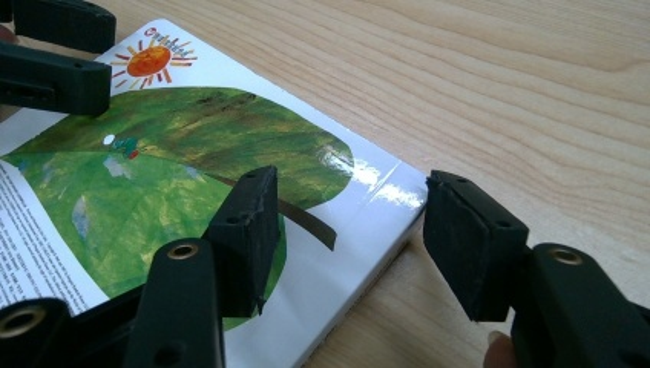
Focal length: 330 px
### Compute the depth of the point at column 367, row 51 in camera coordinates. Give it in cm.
Maybe 16.3cm.

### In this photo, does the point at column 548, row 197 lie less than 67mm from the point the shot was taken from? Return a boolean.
false

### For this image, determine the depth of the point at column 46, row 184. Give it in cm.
The camera is 12.5cm from the point at column 46, row 184.

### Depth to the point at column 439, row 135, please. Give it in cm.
I'd say 13.5cm.

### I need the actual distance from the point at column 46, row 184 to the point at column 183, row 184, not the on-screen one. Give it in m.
roughly 0.060m

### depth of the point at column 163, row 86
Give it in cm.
Somewhere near 15.5cm.

